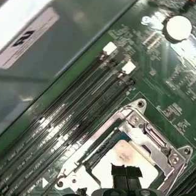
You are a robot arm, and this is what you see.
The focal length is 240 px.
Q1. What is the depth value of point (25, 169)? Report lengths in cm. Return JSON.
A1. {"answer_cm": 20.8}

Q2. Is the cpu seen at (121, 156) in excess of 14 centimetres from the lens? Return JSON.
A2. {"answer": true}

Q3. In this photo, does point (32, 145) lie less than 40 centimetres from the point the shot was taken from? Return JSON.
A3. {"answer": true}

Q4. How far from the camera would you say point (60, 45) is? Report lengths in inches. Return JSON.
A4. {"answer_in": 5.4}

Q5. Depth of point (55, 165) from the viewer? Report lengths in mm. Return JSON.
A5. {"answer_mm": 208}

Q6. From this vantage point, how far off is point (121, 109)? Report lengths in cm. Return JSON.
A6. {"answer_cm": 20.0}

